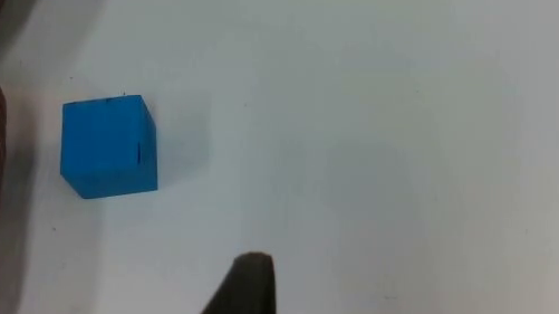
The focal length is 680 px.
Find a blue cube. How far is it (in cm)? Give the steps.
Location: (108, 153)
Opposite edges: (61, 152), (156, 141)
Span in pixels = √((156 - 61)² + (152 - 141)²) = 96 px
True span ≈ 6.4 cm
Depth = focal length · true span / span in pixels = 680 · 6.4 / 96 = 45.3 cm
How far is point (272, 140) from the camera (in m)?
0.48
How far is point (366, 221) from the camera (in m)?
0.46
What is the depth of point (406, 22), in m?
0.53
